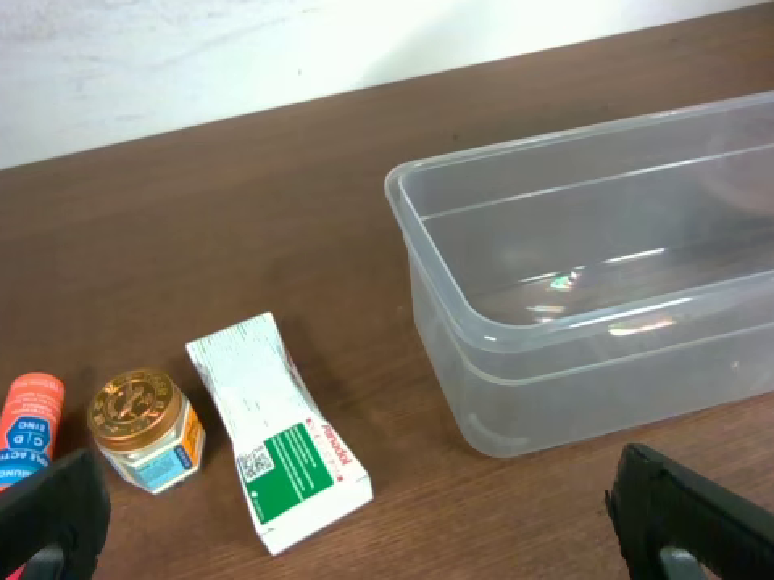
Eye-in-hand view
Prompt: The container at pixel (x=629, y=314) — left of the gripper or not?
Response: no

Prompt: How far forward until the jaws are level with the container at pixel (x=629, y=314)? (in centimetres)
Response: Approximately 9.2 cm.

